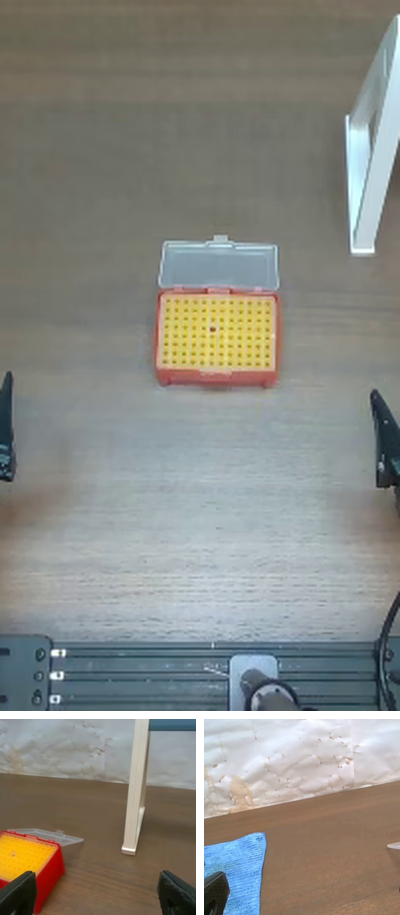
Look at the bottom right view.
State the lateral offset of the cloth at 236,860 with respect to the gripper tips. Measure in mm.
left by 169 millimetres
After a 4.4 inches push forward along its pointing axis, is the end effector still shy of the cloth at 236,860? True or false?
true
